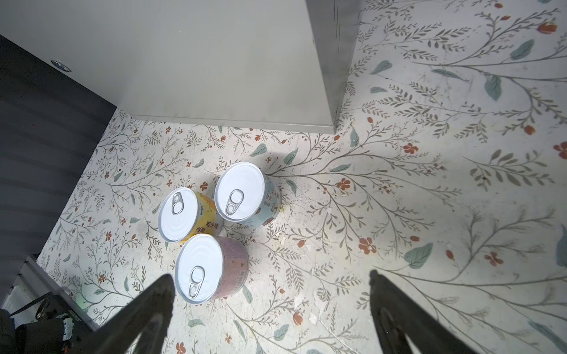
Determine the length of the white-lidded can at pixel <211, 266>.
93 millimetres
I want to know how far the white-lidded can at pixel <211, 266> is from the camera.
239 millimetres
